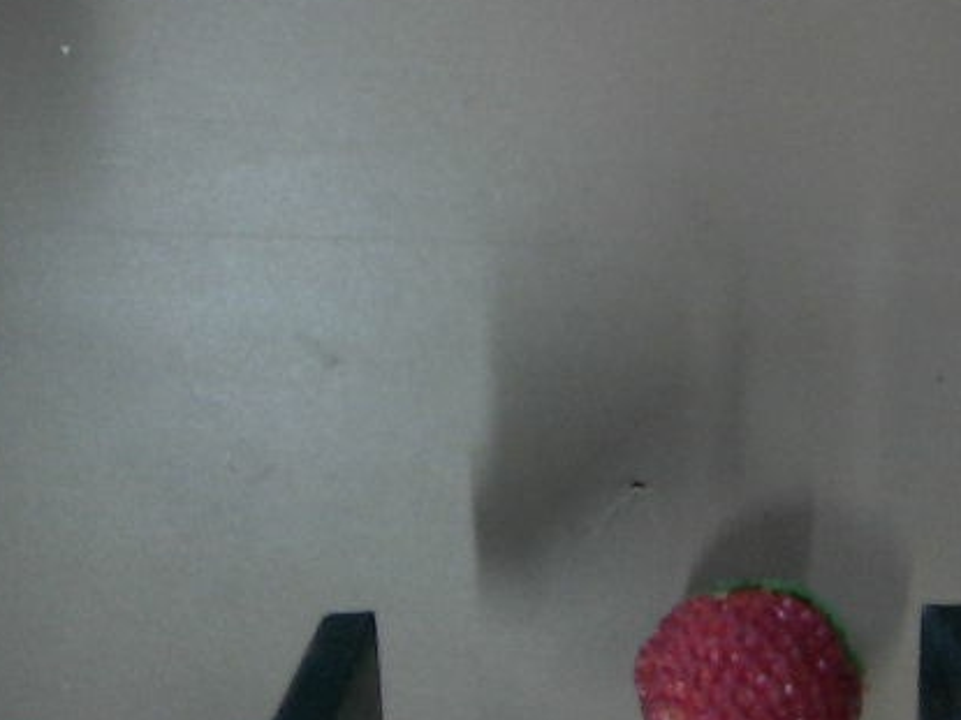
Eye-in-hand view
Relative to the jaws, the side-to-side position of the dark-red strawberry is 13mm to the right.
